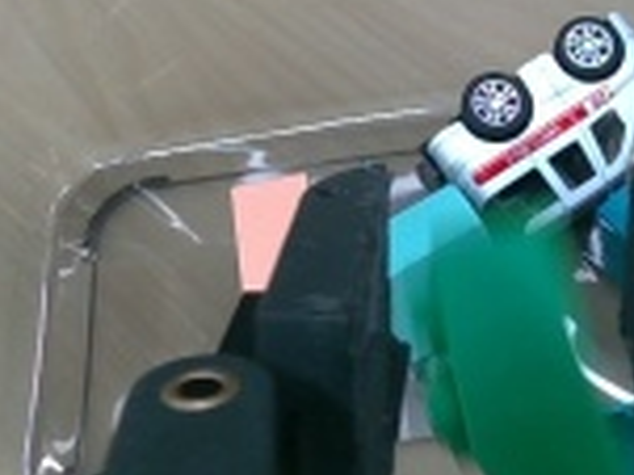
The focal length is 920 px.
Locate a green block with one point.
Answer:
(510, 350)

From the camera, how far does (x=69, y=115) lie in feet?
0.967

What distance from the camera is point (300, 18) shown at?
29.3cm

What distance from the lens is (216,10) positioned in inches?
11.83

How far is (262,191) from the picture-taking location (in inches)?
9.14

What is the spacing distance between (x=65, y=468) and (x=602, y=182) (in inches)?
6.12

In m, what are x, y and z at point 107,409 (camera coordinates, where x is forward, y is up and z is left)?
(0.253, -0.045, 0.054)

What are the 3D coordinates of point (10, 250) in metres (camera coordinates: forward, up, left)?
(0.279, -0.003, 0.088)

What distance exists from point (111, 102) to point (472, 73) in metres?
0.113

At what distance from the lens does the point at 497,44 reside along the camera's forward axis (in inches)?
10.76

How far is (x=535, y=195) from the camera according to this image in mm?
215

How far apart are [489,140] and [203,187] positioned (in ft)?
0.316

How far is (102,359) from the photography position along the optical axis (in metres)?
0.260

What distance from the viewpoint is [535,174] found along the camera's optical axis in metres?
0.214

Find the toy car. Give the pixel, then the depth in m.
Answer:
(547, 124), 0.212 m
